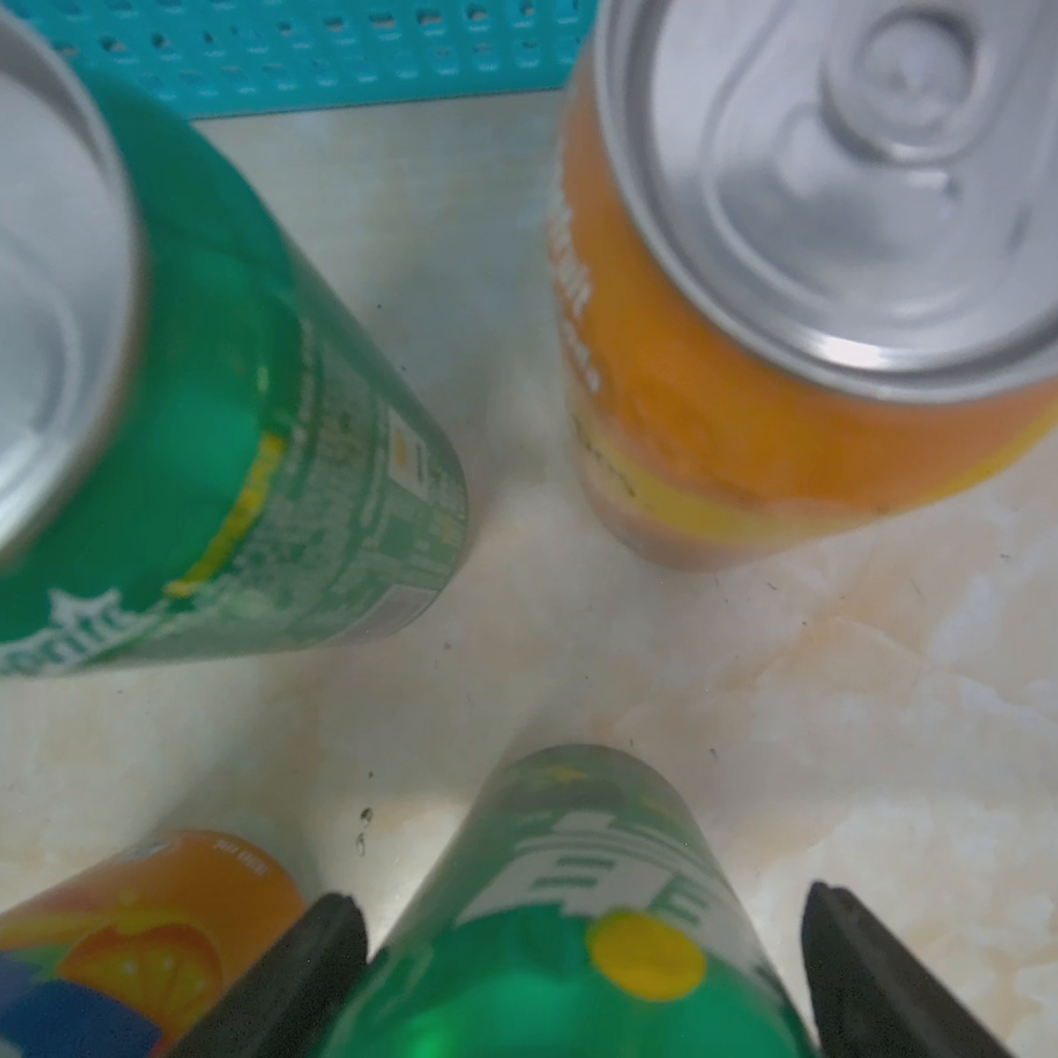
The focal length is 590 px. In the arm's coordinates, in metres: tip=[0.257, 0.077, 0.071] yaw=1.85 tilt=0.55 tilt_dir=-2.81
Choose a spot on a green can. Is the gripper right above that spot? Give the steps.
Green can: pixel (96, 446)
Going straight down, the gripper lands at: (597, 794)
Offset right in the image ≈ -0.040 m
Offset up in the image ≈ 0.054 m
Image right, in the arm's axes = (cos(yaw), sin(yaw)) = (cos(1.85), sin(1.85)) = (-0.276, 0.961)
Image up, in the arm's axes = (-sin(yaw), cos(yaw)) = (-0.961, -0.276)
Move = offset right × image right + offset up × image up = -0.040 × (-0.276, 0.961) + 0.054 × (-0.961, -0.276) = (-0.041, -0.053) m
Target = tip + move = (0.257, 0.077) + (-0.041, -0.053) = (0.216, 0.024) m
Length of the move = √((-0.041)² + (-0.053)²) = 0.067 m
Lined up (within 0.02 m)? 0.067 ≥ 0.02, so no
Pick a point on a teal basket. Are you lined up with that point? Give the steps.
Teal basket: pixel (225, 56)
Going straight down, the gripper lands at: (597, 794)
Offset right in the image ≈ -0.090 m
Offset up in the image ≈ 0.165 m
Image right, in the arm's axes = (cos(yaw), sin(yaw)) = (cos(1.85), sin(1.85)) = (-0.276, 0.961)
Image up, in the arm's axes = (-sin(yaw), cos(yaw)) = (-0.961, -0.276)
Move = offset right × image right + offset up × image up = -0.090 × (-0.276, 0.961) + 0.165 × (-0.961, -0.276) = (-0.134, -0.132) m
Target = tip + move = (0.257, 0.077) + (-0.134, -0.132) = (0.123, -0.055) m
Length of the move = √((-0.134)² + (-0.132)²) = 0.188 m
Lined up (within 0.02 m)? 0.188 ≥ 0.02, so no
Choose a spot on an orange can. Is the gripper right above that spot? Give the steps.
Orange can: pixel (877, 207)
Going straight down, the gripper lands at: (597, 794)
Offset right in the image ≈ 0.024 m
Offset up in the image ≈ 0.072 m
Image right, in the arm's axes = (cos(yaw), sin(yaw)) = (cos(1.85), sin(1.85)) = (-0.276, 0.961)
Image up, in the arm's axes = (-sin(yaw), cos(yaw)) = (-0.961, -0.276)
Move = offset right × image right + offset up × image up = 0.024 × (-0.276, 0.961) + 0.072 × (-0.961, -0.276) = (-0.076, 0.003) m
Target = tip + move = (0.257, 0.077) + (-0.076, 0.003) = (0.181, 0.080) m
Length of the move = √((-0.076)² + 0.003²) = 0.076 m
Lined up (within 0.02 m)? 0.076 ≥ 0.02, so no
